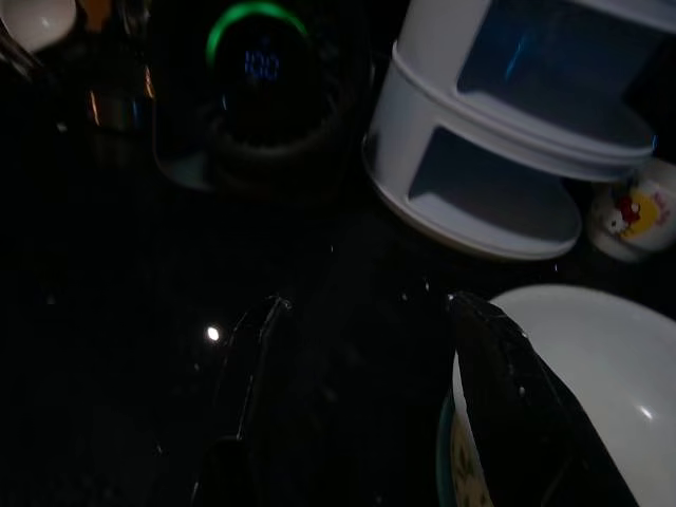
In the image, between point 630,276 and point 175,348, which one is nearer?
point 175,348

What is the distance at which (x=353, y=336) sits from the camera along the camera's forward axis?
286 millimetres

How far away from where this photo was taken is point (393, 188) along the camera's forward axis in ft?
1.275

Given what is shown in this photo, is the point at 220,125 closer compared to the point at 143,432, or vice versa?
the point at 143,432

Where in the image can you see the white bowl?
[592, 371]

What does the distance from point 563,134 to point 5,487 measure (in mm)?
381

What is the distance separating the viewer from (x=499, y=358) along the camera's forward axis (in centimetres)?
8.0

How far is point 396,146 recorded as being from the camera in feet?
1.210

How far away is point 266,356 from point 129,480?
173mm

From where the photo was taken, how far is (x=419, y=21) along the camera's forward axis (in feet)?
1.062

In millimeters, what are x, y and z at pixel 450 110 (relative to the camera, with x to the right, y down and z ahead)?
(81, -105, 323)

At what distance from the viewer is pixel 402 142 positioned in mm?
363

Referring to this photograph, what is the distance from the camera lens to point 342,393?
0.830 ft

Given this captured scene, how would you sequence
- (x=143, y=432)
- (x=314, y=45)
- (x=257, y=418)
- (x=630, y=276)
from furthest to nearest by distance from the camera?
(x=630, y=276) → (x=314, y=45) → (x=143, y=432) → (x=257, y=418)

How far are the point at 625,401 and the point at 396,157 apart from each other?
24.1cm

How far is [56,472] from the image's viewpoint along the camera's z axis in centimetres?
19.7

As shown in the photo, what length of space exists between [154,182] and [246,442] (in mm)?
330

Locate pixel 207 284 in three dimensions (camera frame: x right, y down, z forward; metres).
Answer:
(-0.092, 0.023, 0.291)
